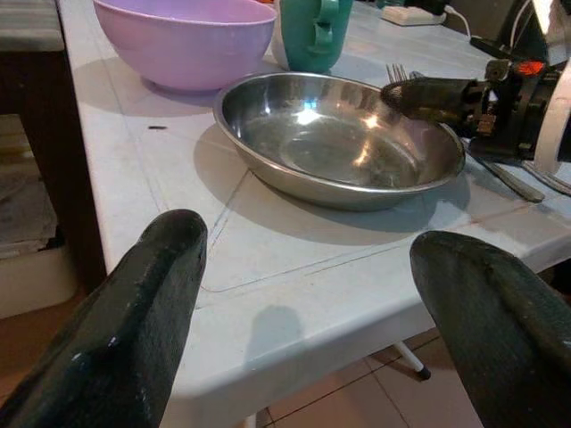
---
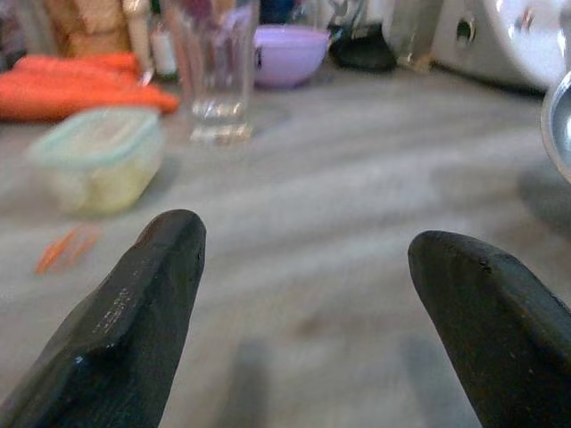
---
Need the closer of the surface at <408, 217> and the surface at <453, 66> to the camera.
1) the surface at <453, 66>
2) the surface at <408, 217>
2)
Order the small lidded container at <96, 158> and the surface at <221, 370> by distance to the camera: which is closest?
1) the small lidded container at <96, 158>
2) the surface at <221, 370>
2)
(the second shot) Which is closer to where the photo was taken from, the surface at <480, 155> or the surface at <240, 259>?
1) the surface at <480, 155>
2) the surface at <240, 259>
2)
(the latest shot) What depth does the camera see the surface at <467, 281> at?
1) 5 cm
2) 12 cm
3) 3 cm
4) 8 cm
4)
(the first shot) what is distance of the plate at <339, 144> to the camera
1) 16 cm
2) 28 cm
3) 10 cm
2)
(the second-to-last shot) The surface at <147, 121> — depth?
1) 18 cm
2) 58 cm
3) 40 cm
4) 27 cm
4)
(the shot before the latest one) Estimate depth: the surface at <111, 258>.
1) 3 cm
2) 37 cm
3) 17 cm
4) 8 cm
3)
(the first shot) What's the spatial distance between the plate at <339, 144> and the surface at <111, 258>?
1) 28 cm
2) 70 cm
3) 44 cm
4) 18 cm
4)
